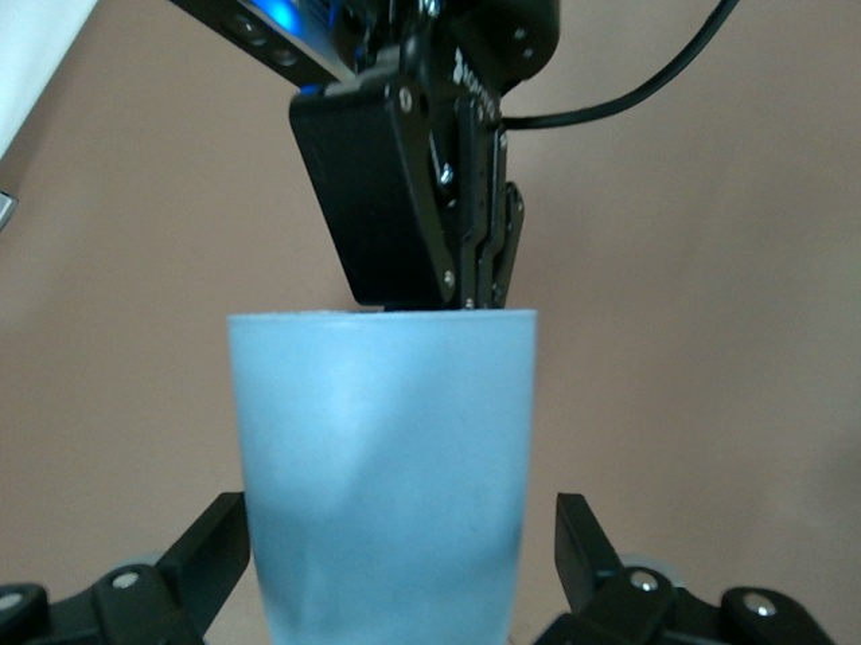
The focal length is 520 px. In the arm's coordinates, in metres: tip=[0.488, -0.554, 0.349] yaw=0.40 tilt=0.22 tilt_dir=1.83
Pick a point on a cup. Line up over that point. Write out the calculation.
Cup: at (384, 472)
Going straight down, the gripper lands at: (402, 525)
Offset right in the image ≈ -0.002 m
Offset up in the image ≈ 0.024 m
Image right, in the arm's axes = (cos(yaw), sin(yaw)) = (cos(0.40), sin(0.40)) = (0.921, 0.389)
Image up, in the arm's axes = (-sin(yaw), cos(yaw)) = (-0.389, 0.921)
Move = offset right * image right + offset up * image up = -0.002 * (0.921, 0.389) + 0.024 * (-0.389, 0.921) = (-0.011, 0.021) m
New position = tip + move = (0.488, -0.554) + (-0.011, 0.021) = (0.477, -0.533) m
Length of the move = sqrt((-0.011)^2 + 0.021^2) = 0.024 m
Lined up already (within 0.02 m)? 0.024 >= 0.02, so no
